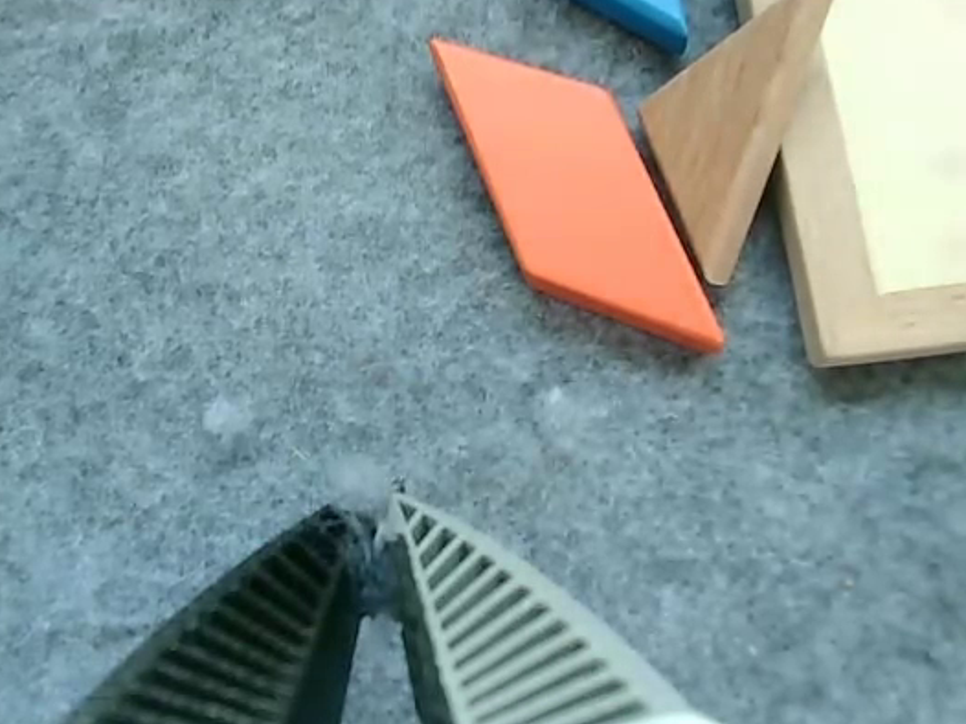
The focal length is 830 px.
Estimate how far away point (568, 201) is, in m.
0.14
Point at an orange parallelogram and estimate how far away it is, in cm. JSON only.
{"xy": [570, 195], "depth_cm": 14.3}
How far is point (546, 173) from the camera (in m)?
0.14
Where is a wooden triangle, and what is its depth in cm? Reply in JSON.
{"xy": [737, 122], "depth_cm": 13.5}
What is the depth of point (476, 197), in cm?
15.6
